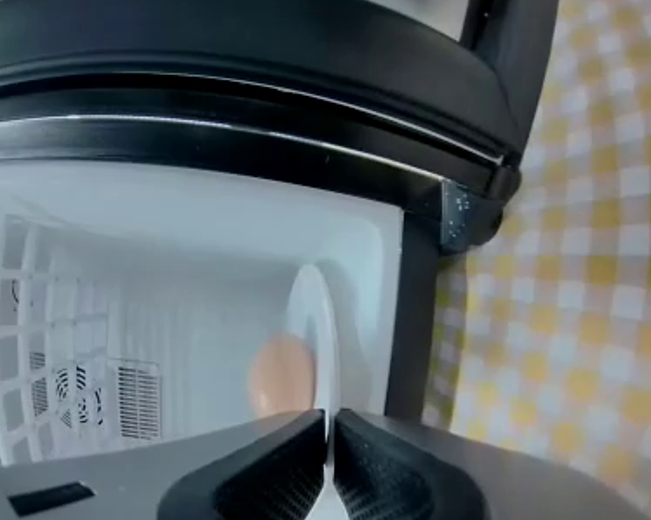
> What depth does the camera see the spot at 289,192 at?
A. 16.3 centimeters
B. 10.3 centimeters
B
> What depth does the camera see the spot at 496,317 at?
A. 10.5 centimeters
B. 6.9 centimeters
A
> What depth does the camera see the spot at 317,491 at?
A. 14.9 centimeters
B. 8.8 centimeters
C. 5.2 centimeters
B
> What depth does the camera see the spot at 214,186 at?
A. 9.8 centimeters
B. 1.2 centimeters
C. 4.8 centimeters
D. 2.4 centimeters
A
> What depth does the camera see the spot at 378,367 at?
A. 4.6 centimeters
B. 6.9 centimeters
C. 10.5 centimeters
C
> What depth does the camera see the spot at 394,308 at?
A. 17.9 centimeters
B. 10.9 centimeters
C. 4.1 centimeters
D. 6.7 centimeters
B
